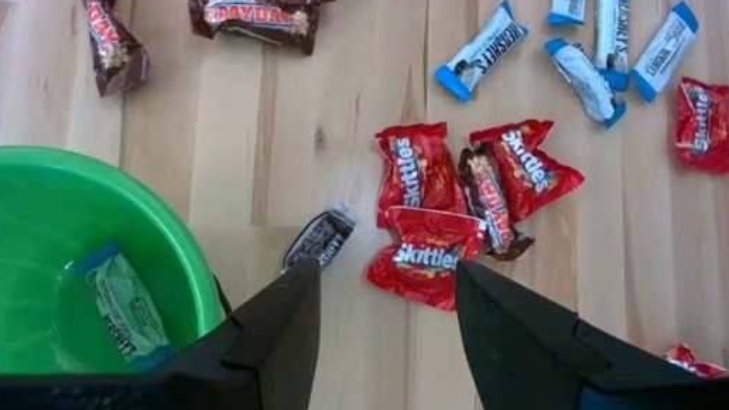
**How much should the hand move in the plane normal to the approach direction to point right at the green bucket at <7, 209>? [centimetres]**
left 18.5 / down 2.9

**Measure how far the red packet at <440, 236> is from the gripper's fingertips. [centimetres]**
23.5

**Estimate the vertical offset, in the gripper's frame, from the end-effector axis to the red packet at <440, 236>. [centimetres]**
down 8.5

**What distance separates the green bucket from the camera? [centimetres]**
23.2

